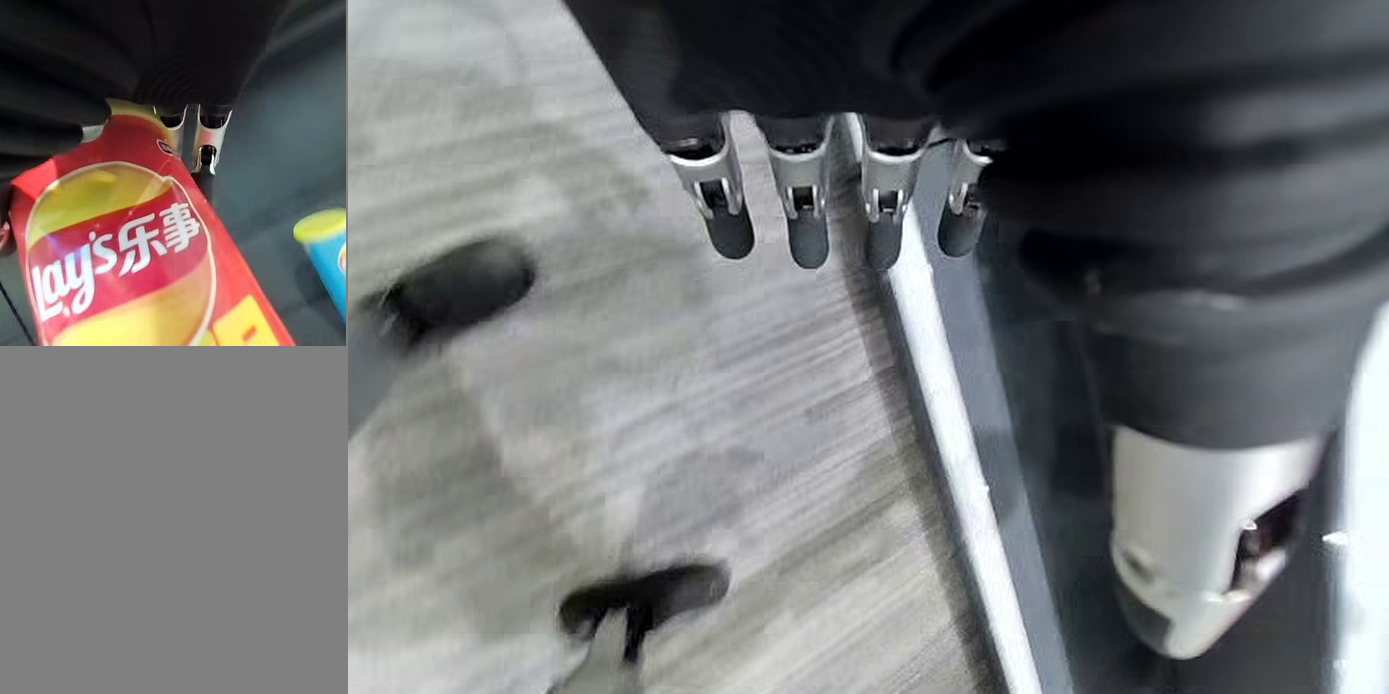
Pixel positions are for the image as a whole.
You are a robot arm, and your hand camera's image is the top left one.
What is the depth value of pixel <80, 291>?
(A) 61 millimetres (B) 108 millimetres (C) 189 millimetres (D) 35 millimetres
A
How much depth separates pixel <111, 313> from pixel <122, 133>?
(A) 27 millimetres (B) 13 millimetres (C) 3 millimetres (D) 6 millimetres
A
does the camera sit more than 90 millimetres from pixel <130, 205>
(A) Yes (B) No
B
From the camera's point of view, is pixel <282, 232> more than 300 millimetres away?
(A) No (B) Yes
B
